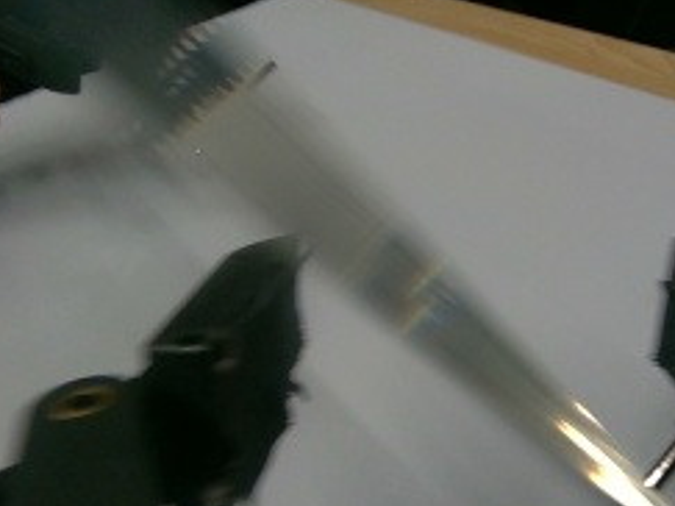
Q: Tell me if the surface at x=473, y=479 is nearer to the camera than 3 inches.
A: Nope.
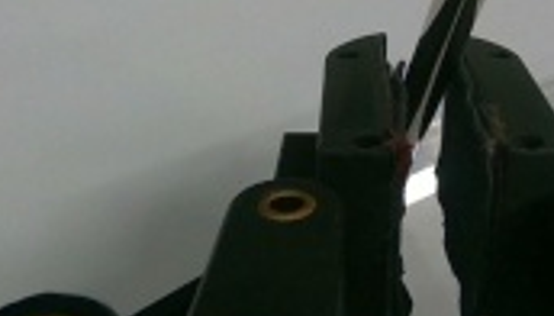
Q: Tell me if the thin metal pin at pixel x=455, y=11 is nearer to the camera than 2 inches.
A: Nope.
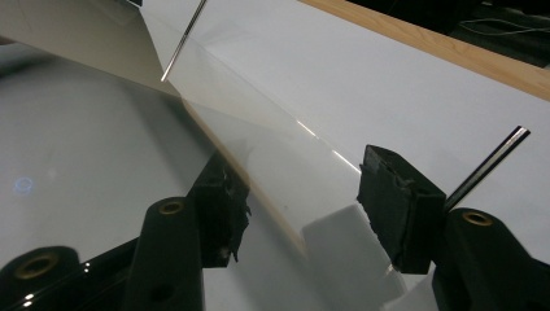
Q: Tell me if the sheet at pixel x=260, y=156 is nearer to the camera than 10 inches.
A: Yep.
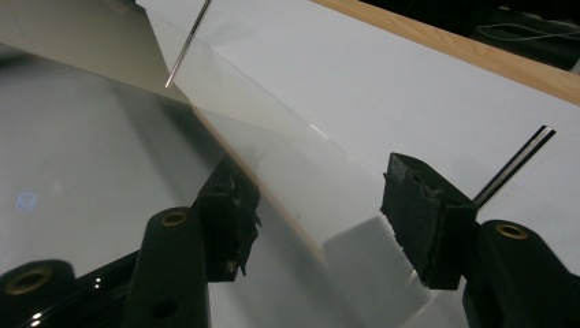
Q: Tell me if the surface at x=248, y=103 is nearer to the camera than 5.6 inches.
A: Nope.
